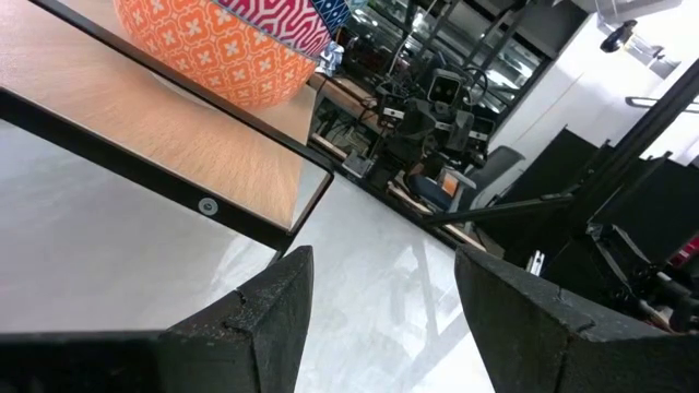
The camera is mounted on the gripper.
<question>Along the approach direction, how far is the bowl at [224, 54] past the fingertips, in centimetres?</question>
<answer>9.5cm</answer>
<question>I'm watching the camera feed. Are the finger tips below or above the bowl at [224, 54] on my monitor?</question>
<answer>below</answer>
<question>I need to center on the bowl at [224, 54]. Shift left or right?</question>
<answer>left</answer>
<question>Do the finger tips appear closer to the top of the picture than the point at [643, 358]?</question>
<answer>yes</answer>
